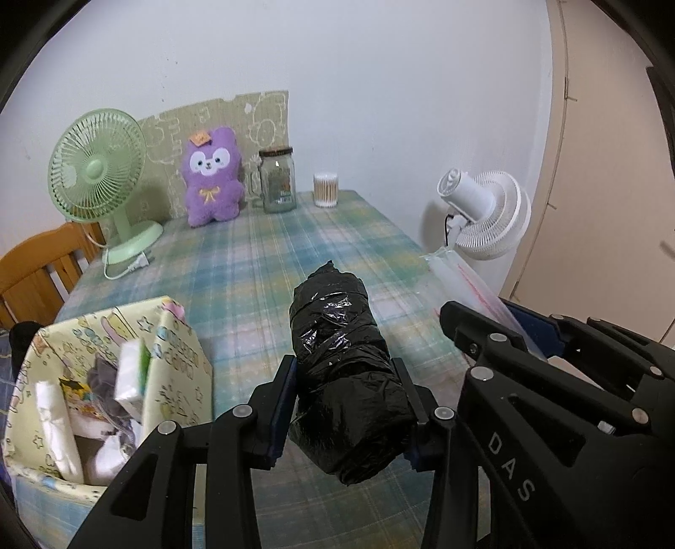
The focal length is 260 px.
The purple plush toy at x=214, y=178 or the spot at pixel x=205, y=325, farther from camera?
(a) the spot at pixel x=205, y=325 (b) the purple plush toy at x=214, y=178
b
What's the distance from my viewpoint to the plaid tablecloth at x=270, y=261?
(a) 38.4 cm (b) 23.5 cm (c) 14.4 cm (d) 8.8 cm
a
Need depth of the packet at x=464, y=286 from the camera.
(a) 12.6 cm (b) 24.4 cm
a
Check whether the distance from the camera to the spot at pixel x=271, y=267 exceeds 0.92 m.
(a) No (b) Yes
a
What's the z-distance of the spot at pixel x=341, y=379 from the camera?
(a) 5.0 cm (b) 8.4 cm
b
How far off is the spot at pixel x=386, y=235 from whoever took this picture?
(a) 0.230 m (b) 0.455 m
b
